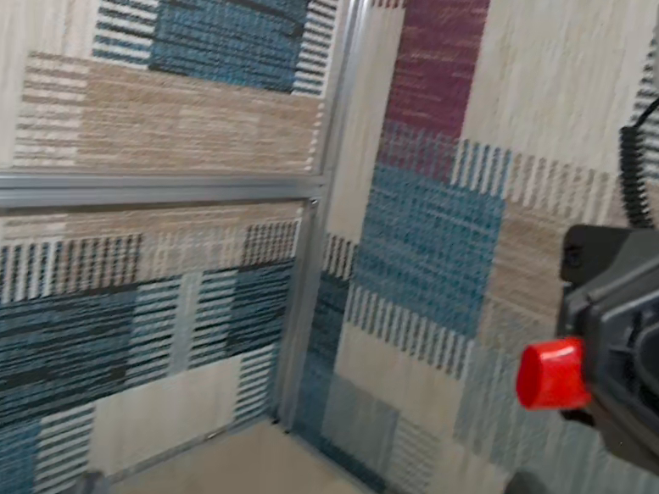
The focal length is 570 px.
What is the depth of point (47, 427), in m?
0.670
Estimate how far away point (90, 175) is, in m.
0.608
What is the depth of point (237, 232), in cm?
84.1
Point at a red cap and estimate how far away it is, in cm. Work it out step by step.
Location: (552, 387)
Edges: (545, 341), (556, 409)
Size in the image = sqrt((556 - 545)**2 + (409 - 341)**2) = 69 px
Actual size ~ 1.4 cm
Distance = focal length * actual size / size in the image = 570 * 1.4 / 69 = 11.6 cm
